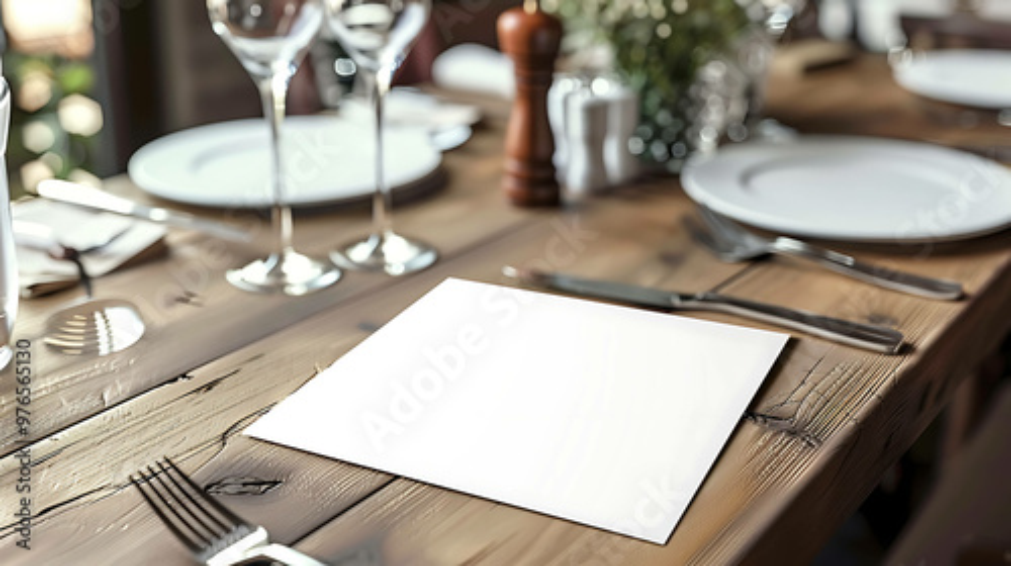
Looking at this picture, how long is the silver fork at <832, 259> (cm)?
17.6

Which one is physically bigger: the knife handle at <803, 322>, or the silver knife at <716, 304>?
silver knife

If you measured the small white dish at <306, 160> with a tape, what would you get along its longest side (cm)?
23.1

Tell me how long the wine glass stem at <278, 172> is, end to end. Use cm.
10.8

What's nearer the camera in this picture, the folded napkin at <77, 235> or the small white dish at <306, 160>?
folded napkin

